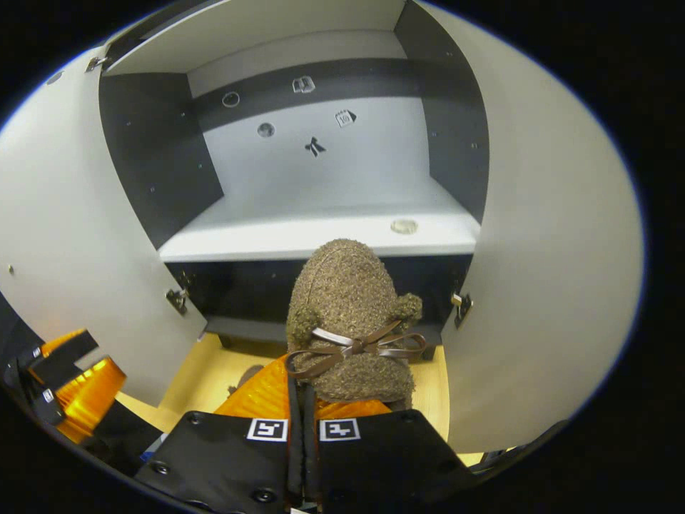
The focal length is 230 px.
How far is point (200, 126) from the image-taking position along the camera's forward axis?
1.220ft

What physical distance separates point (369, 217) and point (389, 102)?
0.287 metres

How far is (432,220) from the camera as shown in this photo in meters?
0.281

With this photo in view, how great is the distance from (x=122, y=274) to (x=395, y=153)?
541 millimetres

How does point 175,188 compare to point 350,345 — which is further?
point 175,188

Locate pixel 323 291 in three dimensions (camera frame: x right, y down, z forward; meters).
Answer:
(-0.010, 0.022, 0.126)

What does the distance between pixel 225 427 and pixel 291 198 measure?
43.3 cm

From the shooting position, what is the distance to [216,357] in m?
0.412

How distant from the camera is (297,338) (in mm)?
110

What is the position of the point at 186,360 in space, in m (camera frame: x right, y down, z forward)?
(-0.356, 0.282, 0.395)

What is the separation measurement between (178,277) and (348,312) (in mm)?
360

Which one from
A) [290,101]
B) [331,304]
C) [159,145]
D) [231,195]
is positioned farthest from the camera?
[231,195]

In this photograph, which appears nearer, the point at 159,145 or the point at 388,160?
the point at 159,145

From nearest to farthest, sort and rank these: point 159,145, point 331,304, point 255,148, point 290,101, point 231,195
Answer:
point 331,304, point 159,145, point 290,101, point 255,148, point 231,195

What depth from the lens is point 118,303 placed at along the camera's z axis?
0.196 metres

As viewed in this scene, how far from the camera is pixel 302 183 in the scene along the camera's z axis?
18.85 inches

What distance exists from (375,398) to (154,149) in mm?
485

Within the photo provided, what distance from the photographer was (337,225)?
29.9 centimetres

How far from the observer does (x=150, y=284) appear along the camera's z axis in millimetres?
264

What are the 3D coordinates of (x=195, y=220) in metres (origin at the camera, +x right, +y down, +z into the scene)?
(-0.303, -0.091, 0.400)

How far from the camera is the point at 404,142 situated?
15.76 inches

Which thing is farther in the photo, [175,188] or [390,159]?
[390,159]

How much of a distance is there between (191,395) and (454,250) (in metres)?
0.552
